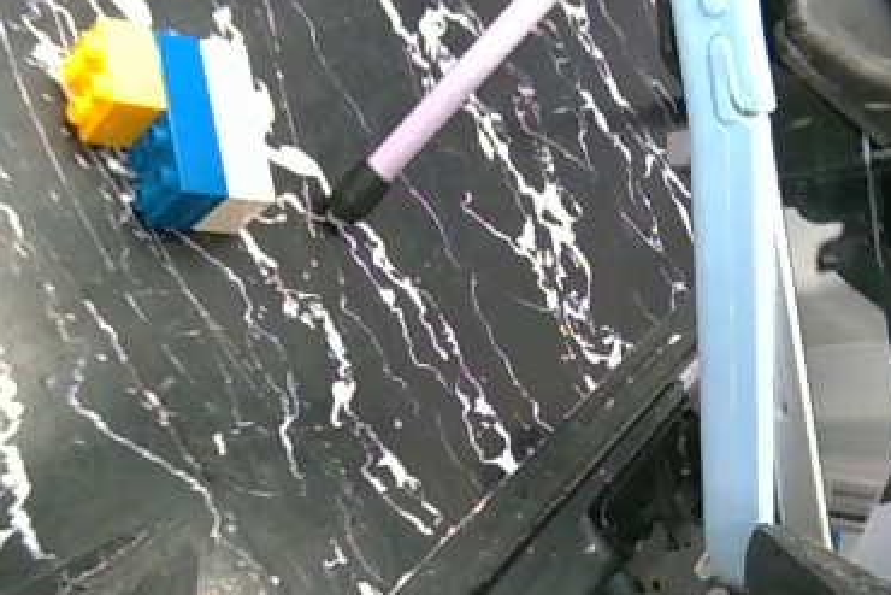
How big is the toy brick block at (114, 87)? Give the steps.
Real size ≈ 4.3 cm
Opposite edges: (114, 20), (114, 145)
Apparent size = 145 - 20 = 125 px
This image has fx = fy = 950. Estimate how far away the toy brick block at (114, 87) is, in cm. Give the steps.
Distance from the camera = focal length × real size / apparent size = 950 × 4.3 / 125 = 32.7 cm
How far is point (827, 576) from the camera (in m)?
0.118
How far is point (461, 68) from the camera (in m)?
0.391
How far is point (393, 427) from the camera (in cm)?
41.1
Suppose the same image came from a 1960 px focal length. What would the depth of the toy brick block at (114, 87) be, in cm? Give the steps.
Distance from the camera = focal length × real size / apparent size = 1960 × 4.3 / 125 = 67.4 cm
